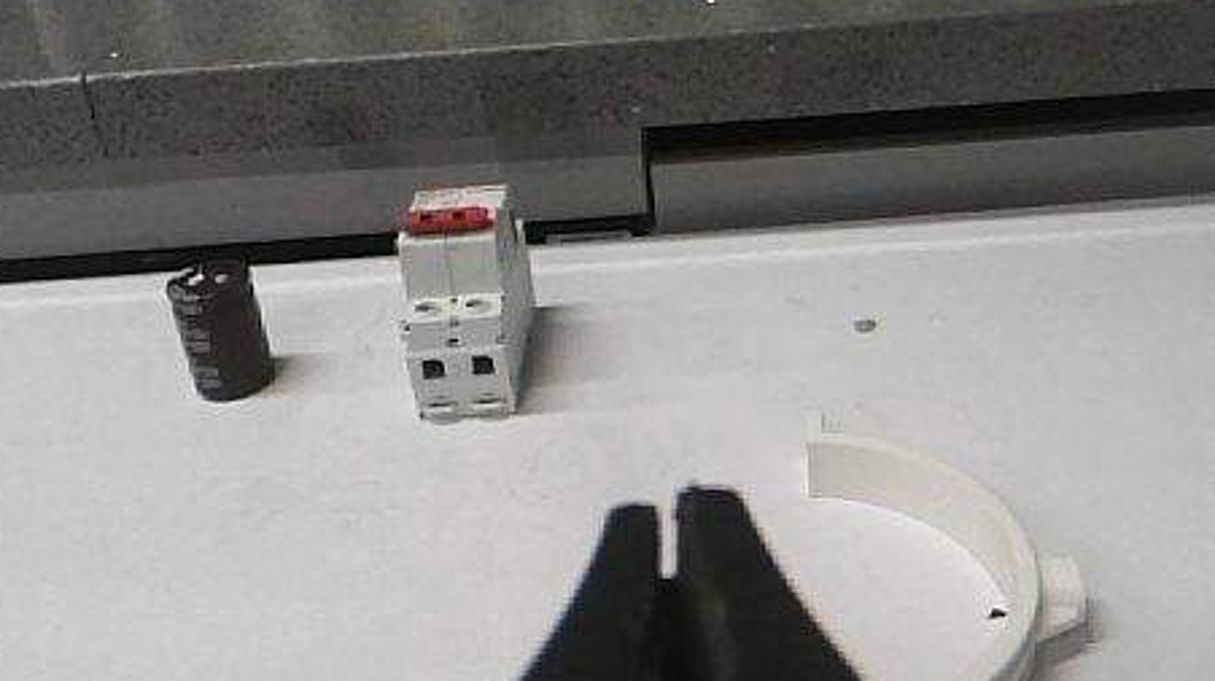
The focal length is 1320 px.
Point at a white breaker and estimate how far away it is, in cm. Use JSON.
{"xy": [464, 243], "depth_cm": 46.3}
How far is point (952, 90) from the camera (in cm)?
54.8
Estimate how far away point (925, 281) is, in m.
0.538
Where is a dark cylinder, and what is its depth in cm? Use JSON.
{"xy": [224, 343], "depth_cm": 49.4}
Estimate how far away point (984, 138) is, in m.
0.582
